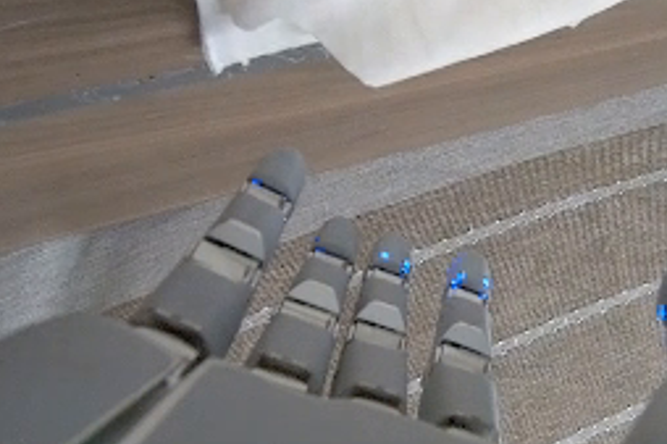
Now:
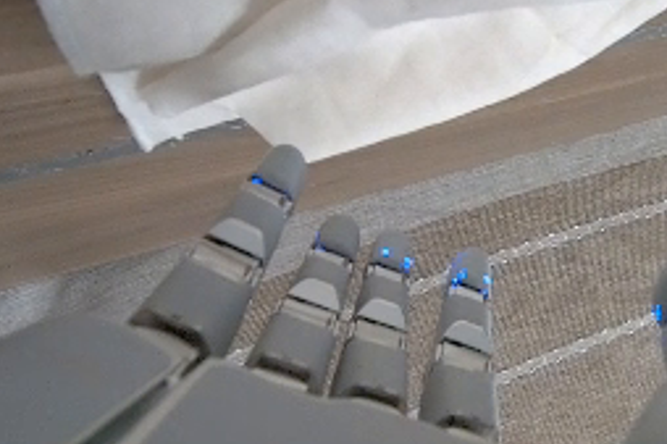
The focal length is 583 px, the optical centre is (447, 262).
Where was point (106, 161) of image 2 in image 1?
[165, 90]
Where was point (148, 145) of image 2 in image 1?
[216, 69]
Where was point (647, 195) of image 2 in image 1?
[664, 159]
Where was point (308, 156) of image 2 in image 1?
[379, 80]
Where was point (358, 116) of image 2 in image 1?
[434, 37]
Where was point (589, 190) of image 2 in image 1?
[608, 153]
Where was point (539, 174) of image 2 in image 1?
[559, 137]
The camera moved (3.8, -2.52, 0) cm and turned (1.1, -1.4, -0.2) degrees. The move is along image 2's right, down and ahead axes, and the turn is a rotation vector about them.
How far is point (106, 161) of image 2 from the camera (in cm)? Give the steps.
In image 1: (165, 90)
Lens distortion: small, but non-square pixels can throw off triangulation
Estimated depth: about 28.8 cm
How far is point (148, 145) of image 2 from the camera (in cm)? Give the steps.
In image 1: (216, 69)
Lens distortion: small, but non-square pixels can throw off triangulation
Estimated depth: about 25.6 cm
